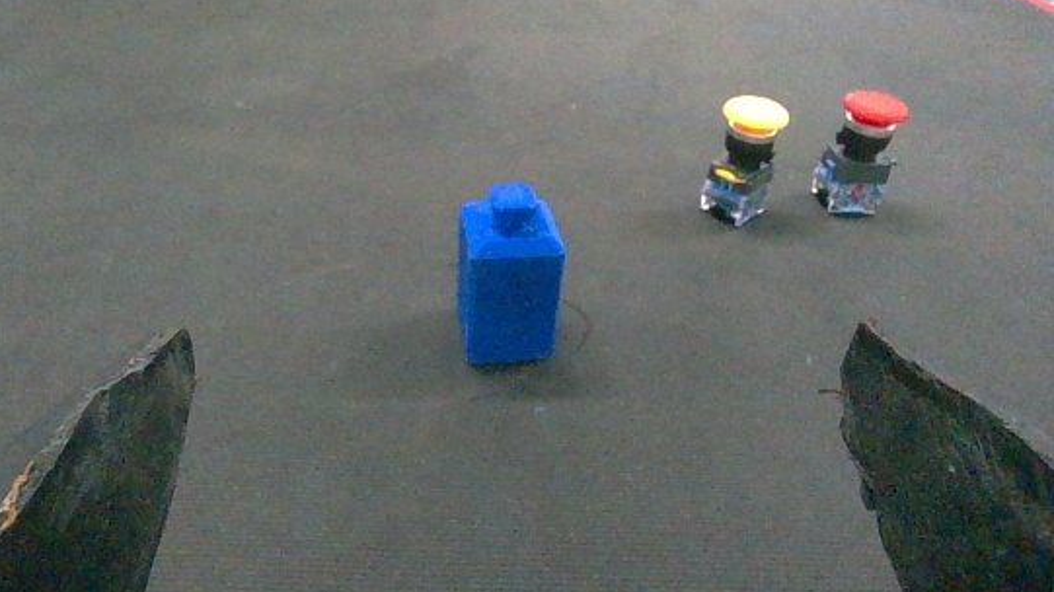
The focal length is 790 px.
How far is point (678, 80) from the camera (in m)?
0.74
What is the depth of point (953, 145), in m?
0.63
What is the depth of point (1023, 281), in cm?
47.8
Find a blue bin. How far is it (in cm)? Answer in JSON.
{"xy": [511, 273], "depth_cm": 37.4}
